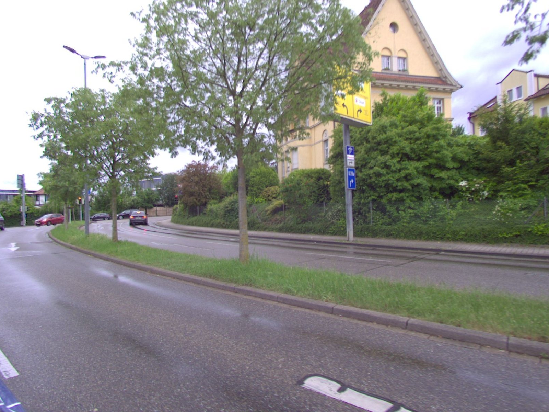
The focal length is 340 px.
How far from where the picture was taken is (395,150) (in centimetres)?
1575

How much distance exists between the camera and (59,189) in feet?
69.8

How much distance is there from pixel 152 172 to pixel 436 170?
1221 centimetres

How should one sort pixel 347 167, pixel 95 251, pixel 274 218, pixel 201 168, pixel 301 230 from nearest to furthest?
pixel 95 251, pixel 347 167, pixel 301 230, pixel 274 218, pixel 201 168

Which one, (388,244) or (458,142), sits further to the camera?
(458,142)

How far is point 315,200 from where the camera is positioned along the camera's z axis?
2105cm

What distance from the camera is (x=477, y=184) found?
1507 cm

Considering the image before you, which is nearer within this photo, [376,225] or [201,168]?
[376,225]

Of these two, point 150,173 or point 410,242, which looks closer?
point 150,173

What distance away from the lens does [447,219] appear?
15141mm

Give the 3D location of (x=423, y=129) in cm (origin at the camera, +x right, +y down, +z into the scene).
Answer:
(660, -330, 1561)

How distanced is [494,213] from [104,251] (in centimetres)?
1497

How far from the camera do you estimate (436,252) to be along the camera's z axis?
12.2 metres

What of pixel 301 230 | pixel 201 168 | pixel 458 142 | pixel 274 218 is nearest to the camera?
pixel 458 142

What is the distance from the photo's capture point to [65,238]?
54.3ft

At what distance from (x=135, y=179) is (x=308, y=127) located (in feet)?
23.7

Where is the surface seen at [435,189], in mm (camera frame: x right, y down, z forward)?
(7390, -750, 16130)

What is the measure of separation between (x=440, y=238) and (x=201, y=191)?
70.9 ft

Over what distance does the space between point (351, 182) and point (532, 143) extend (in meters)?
7.21

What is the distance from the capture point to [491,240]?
521 inches

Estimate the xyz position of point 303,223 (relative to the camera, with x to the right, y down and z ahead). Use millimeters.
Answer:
(1624, 975, 19578)

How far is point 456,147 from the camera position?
51.0 feet

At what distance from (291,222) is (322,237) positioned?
3251mm
